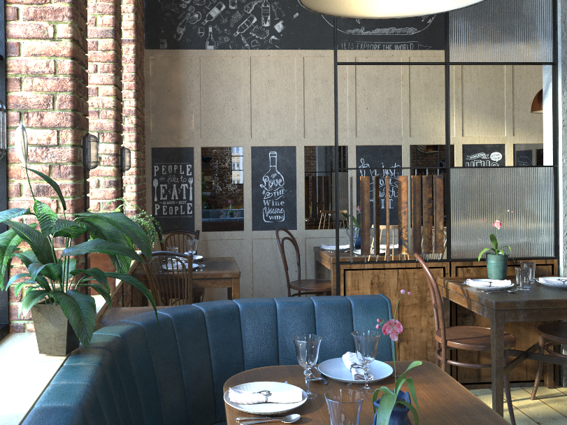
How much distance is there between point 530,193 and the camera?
4.11 metres

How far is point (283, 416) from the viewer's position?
1907 mm

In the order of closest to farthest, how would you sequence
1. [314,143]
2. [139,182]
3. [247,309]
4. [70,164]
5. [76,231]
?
[76,231], [70,164], [247,309], [139,182], [314,143]

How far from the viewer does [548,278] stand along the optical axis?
12.6 feet

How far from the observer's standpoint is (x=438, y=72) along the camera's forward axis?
5768 mm

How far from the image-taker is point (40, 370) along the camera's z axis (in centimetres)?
183

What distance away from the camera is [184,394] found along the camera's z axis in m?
2.51

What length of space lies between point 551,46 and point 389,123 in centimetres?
185

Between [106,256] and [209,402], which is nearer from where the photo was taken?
[209,402]

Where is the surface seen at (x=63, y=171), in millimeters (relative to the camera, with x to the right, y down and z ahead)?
(-821, -151, 2246)

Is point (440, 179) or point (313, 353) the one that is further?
point (440, 179)

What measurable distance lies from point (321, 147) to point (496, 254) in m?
2.14

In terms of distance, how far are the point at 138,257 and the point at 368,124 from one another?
4050 mm

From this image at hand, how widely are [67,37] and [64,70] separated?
0.13 meters

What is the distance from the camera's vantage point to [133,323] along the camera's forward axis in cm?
240

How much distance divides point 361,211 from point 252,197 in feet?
6.01

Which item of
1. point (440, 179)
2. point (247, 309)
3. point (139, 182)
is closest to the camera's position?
point (247, 309)

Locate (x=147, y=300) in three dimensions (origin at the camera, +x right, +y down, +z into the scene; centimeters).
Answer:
(-108, 70, 489)

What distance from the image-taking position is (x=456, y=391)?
2142mm

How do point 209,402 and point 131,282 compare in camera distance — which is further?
point 209,402

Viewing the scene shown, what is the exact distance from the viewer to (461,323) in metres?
4.07

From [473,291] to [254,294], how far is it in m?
2.50

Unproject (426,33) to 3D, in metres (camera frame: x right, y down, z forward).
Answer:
(1.32, -1.67, 5.75)
